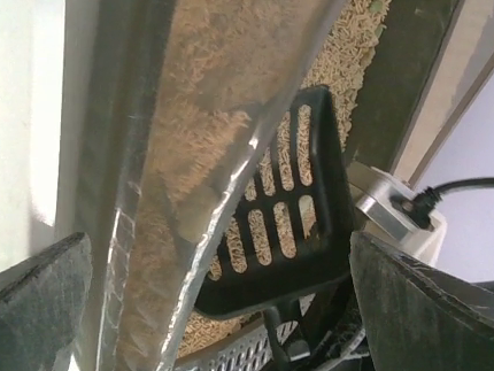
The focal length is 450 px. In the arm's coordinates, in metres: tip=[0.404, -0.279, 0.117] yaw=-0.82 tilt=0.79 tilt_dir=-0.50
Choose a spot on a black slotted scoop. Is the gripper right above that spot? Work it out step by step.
Black slotted scoop: at (273, 261)
Where the gripper would land: (150, 192)
Offset right in the image ~ 0.065 m
Offset up in the image ~ -0.078 m
Image right, in the arm's axes = (cos(yaw), sin(yaw)) = (cos(-0.82), sin(-0.82)) = (0.682, -0.731)
Image up, in the arm's axes = (-sin(yaw), cos(yaw)) = (0.731, 0.682)
Move = offset right * image right + offset up * image up = 0.065 * (0.682, -0.731) + (-0.078) * (0.731, 0.682) = (-0.013, -0.101) m
New position = tip + move = (0.404, -0.279) + (-0.013, -0.101) = (0.391, -0.380) m
Length of the move = sqrt((-0.013)**2 + (-0.101)**2) = 0.102 m
Lined up (within 0.02 m)? 0.102 >= 0.02, so no
